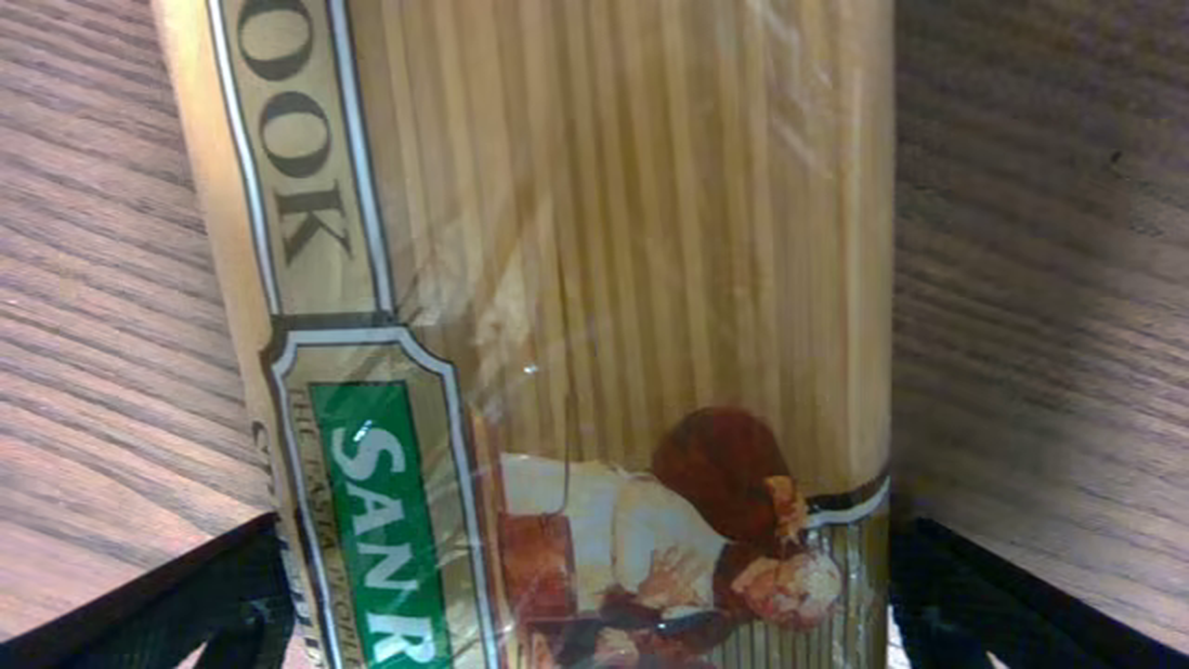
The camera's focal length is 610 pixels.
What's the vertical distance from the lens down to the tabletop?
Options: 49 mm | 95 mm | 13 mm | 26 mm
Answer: 95 mm
